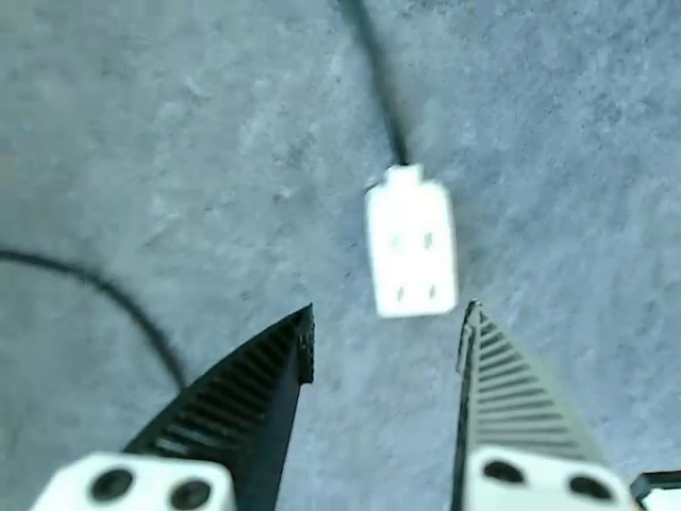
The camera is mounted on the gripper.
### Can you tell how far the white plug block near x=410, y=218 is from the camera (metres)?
0.175 m or so.

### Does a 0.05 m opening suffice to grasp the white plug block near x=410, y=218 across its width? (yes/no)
yes

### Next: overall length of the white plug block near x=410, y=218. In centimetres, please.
Maybe 5.7 cm.

